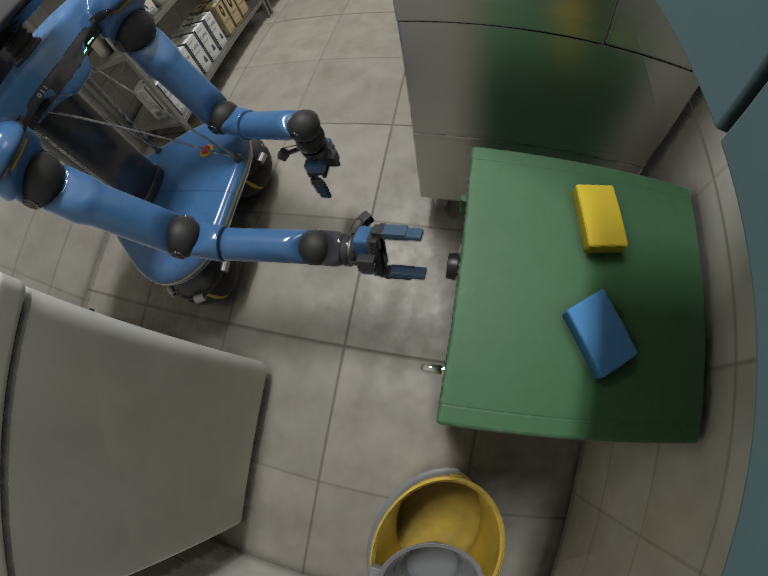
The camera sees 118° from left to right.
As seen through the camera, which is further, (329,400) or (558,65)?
(329,400)

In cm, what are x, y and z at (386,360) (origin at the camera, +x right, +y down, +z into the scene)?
(0.7, 20.1, 102.4)

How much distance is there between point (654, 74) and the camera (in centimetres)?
42.9

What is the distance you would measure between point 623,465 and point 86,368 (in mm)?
990

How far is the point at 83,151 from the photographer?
2.296ft

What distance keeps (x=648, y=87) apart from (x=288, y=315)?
107.2 cm

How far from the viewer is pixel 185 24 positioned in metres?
1.236

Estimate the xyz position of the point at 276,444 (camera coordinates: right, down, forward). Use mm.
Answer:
(-314, 458, 996)

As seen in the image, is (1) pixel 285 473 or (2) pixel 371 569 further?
(1) pixel 285 473

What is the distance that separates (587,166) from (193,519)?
1.075 metres

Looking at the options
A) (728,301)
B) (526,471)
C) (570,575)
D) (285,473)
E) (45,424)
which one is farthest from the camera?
(285,473)

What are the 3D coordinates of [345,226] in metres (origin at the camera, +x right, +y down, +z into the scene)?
(-0.122, -0.194, 1.165)

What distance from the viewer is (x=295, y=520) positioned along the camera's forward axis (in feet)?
3.019

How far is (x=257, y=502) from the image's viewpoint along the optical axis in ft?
3.113

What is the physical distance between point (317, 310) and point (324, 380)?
209 mm

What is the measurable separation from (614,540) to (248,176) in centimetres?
137.1

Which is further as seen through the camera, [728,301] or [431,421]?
[431,421]

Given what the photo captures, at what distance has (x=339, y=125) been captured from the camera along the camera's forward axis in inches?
51.09

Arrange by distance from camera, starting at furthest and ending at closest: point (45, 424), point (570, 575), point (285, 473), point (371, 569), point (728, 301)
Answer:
1. point (285, 473)
2. point (570, 575)
3. point (371, 569)
4. point (728, 301)
5. point (45, 424)

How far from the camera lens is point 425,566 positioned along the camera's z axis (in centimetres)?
70.6

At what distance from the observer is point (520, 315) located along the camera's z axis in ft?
1.532

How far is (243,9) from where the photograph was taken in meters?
1.445

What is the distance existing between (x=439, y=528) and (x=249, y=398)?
62.7cm
